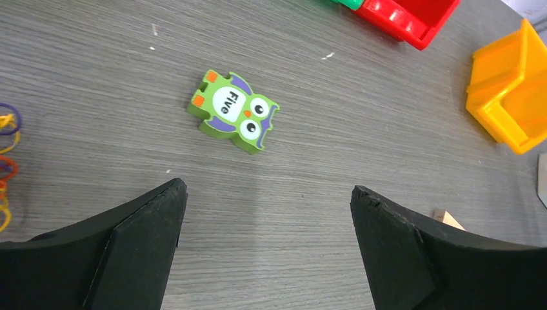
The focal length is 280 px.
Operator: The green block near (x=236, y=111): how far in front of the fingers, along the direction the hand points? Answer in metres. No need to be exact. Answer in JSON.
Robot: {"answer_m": 0.09}
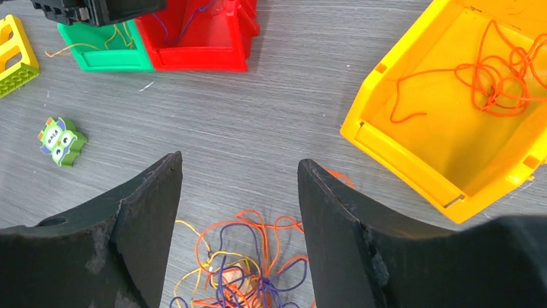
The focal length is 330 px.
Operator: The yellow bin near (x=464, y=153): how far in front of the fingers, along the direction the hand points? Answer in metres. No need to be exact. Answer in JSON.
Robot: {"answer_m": 0.08}
